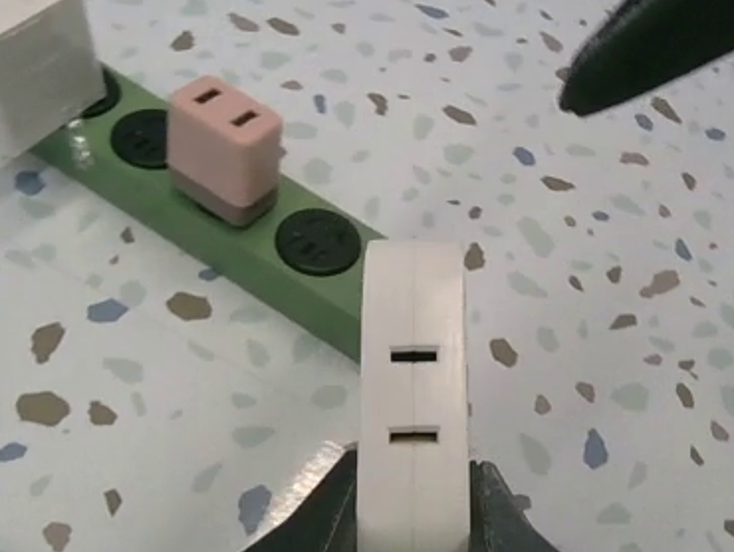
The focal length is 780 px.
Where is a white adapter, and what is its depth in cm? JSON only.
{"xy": [8, 34], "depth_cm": 28.1}
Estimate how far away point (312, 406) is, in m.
0.318
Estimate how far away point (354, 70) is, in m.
0.451
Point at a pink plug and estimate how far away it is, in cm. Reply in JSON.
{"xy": [225, 149], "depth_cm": 29.0}
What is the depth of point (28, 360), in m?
0.298
